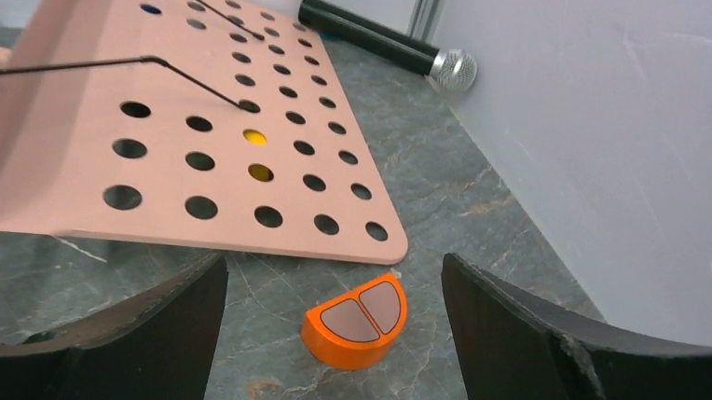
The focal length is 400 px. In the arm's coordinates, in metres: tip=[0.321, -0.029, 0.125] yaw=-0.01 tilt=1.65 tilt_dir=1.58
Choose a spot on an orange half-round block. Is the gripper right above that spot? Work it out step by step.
Orange half-round block: at (353, 325)
Going straight down, the gripper lands at: (303, 385)
Gap right in the image ~ 0.025 m
Gap up in the image ~ 0.023 m
Image right, in the arm's axes = (cos(yaw), sin(yaw)) = (cos(-0.01), sin(-0.01)) = (1.000, -0.010)
Image up, in the arm's axes = (-sin(yaw), cos(yaw)) = (0.010, 1.000)
Move = gap right * image right + gap up * image up = 0.025 * (1.000, -0.010) + 0.023 * (0.010, 1.000) = (0.025, 0.023) m
New position = tip + move = (0.321, -0.029) + (0.025, 0.023) = (0.346, -0.006) m
Distance to move = sqrt(0.025**2 + 0.023**2) = 0.034 m
Lined up (within 0.02 m)? 0.034 >= 0.02, so no
